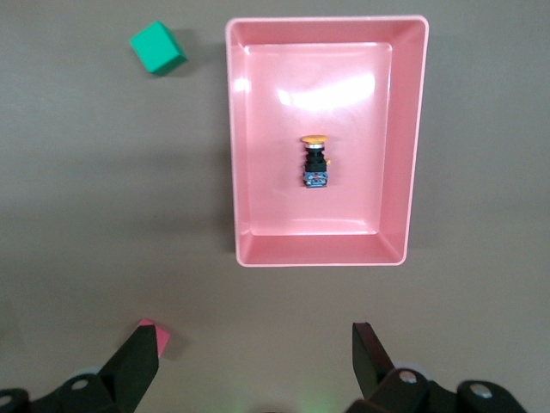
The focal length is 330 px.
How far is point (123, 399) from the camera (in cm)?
11.6
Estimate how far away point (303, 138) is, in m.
0.504
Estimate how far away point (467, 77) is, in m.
0.494
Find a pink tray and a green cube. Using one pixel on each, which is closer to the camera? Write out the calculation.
Pink tray: pixel (339, 77), depth ~ 49.6 cm
Green cube: pixel (161, 55), depth ~ 44.6 cm
Comparison: 44.6 < 49.6
Closer to the camera: green cube
